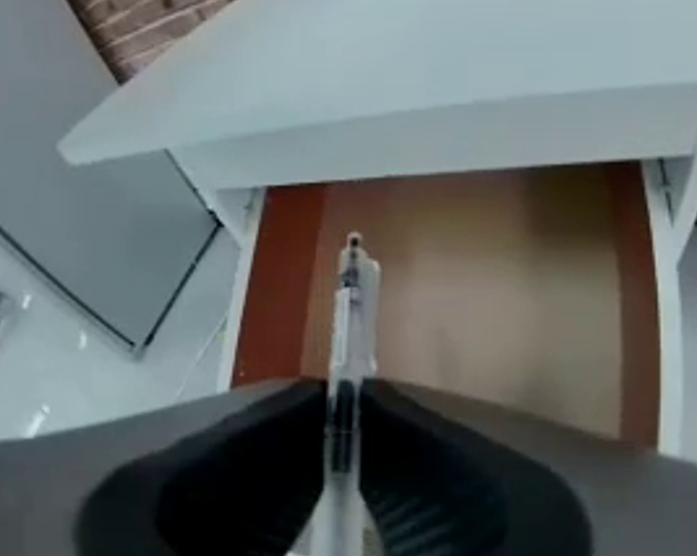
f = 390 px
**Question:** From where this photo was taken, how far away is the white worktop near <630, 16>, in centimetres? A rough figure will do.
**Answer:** 12

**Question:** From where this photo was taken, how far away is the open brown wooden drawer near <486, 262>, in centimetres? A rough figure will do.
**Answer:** 33

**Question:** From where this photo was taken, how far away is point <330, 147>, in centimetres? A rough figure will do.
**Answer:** 21

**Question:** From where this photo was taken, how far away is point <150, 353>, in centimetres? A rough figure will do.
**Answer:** 114

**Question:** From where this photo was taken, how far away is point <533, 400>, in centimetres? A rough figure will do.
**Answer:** 30

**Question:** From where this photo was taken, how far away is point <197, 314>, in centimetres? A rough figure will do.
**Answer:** 117

